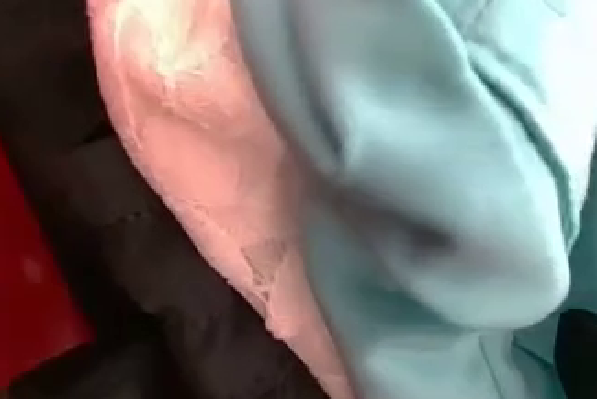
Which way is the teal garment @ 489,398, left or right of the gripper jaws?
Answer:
right
